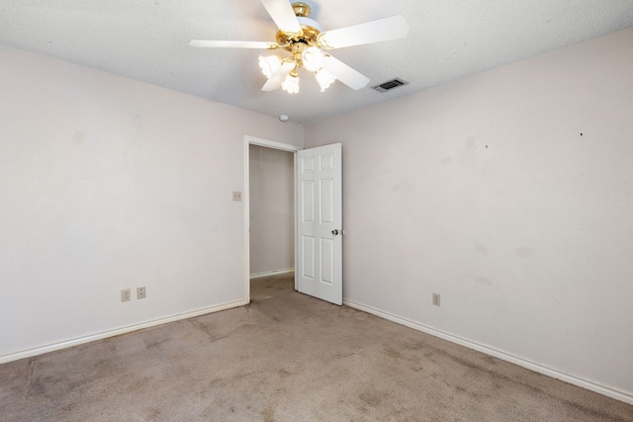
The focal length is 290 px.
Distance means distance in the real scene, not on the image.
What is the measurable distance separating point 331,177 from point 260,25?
2.06 metres

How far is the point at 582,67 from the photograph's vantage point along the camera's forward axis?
81.6 inches

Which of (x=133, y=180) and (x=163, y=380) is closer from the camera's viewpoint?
(x=163, y=380)

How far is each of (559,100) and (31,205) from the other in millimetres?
4155

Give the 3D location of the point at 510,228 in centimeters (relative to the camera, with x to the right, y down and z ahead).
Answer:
(159, 15, 238)

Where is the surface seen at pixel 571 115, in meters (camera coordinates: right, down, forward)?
(1.84, -0.69, 2.11)

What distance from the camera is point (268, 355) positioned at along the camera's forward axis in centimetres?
239

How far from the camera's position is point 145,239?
290 centimetres

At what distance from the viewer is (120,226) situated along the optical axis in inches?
108

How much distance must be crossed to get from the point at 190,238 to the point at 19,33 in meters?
2.06

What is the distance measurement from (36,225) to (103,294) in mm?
775

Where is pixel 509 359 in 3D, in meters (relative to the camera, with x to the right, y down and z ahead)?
(1.55, 1.19, 2.34)

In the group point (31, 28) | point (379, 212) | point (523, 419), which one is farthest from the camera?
point (379, 212)

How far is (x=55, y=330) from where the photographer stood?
2.43 m

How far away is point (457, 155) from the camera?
8.85 ft

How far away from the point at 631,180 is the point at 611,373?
1.28 metres

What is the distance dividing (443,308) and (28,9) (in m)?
3.85

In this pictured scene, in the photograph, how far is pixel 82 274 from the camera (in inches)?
101

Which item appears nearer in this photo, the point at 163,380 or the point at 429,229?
the point at 163,380

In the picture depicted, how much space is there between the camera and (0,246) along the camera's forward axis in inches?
87.3

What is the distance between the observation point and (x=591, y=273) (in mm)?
2025

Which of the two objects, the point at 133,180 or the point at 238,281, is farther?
the point at 238,281

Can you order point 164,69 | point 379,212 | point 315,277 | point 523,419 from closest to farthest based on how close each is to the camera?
point 523,419 < point 164,69 < point 379,212 < point 315,277
